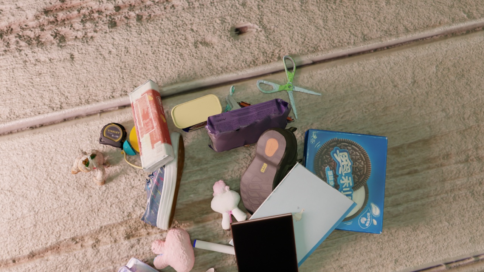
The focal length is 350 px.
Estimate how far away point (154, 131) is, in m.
0.80
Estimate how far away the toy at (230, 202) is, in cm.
85.0
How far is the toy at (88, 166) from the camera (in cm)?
82.8
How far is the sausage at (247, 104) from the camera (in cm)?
88.8
